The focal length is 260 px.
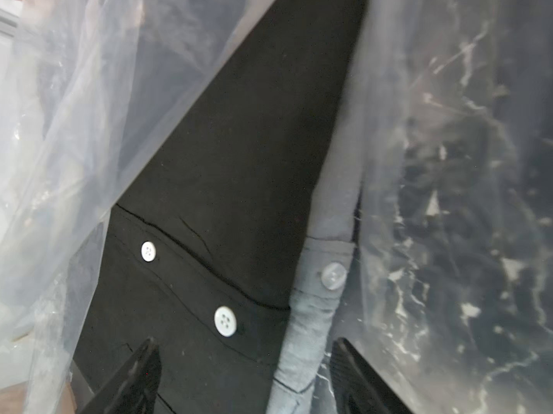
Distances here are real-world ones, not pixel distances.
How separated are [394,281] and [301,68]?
10.5 centimetres

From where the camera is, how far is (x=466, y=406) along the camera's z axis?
0.114 m

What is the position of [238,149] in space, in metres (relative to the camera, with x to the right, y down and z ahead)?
(-0.022, -0.031, 0.145)

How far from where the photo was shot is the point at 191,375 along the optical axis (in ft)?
0.535

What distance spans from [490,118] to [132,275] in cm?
22.8

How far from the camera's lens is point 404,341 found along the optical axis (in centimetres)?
12.5

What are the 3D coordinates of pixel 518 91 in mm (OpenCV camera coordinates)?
(88, -40, 107)

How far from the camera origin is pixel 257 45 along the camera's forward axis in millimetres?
141

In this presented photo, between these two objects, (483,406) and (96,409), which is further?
(483,406)

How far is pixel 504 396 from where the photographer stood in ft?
0.356

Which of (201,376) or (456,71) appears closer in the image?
(456,71)

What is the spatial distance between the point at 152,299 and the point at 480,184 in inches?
7.72

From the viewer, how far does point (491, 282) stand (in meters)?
0.110

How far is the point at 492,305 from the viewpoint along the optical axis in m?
0.110

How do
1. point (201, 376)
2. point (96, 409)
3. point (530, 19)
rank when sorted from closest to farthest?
point (96, 409) < point (530, 19) < point (201, 376)

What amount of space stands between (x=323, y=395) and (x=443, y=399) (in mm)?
52

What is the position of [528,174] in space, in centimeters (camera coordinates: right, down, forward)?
(9.0, -1.1, 10.6)

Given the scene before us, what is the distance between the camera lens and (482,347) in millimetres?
112

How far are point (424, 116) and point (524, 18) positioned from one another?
41mm

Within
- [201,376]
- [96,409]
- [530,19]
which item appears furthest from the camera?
[201,376]

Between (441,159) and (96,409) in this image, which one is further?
(441,159)

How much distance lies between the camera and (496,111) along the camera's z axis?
4.33 inches
